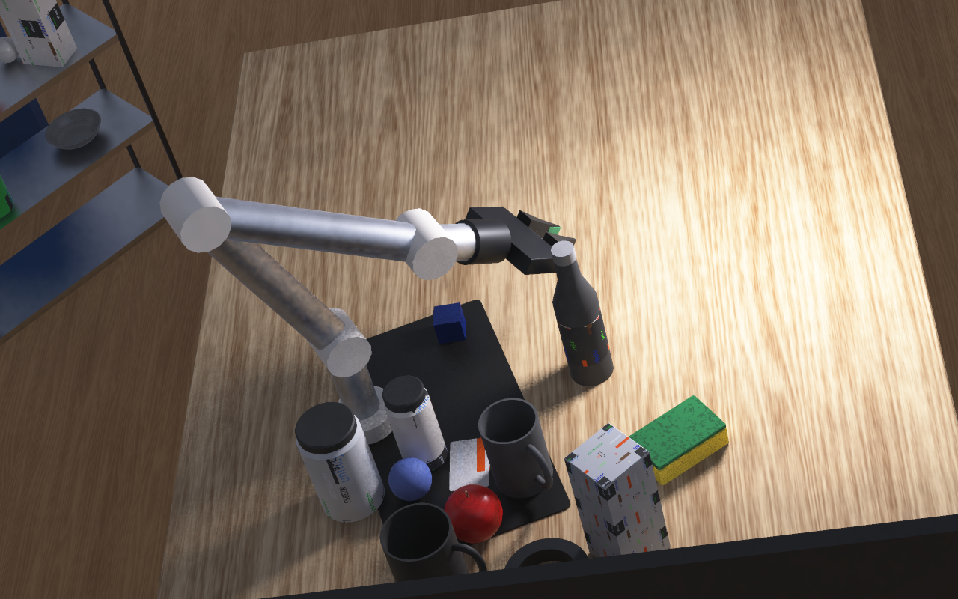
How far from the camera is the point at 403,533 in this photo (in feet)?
7.760

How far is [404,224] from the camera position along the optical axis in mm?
2379

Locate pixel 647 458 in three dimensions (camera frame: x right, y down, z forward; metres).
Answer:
(0.198, 0.187, 2.232)

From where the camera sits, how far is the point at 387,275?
281.7 centimetres

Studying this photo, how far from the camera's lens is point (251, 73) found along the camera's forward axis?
3.253m

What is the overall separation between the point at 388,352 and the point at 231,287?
0.313 m

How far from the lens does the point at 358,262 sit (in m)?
2.851

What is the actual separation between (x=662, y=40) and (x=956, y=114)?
108.5 cm

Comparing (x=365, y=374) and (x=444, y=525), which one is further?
(x=365, y=374)

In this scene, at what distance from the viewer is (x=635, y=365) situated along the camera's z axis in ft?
8.482

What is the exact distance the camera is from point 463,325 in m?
2.686

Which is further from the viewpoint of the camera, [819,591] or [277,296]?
[277,296]

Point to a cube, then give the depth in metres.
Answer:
(449, 323), 2.659 metres

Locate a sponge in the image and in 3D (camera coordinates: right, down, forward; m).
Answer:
(681, 438), at (0.259, 0.178, 2.426)

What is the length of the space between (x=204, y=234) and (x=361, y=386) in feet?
1.245

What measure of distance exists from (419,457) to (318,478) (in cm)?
14.4

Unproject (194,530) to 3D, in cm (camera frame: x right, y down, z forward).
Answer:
(-38.1, 30.9, 253.8)

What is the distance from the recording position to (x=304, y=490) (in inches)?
100.31
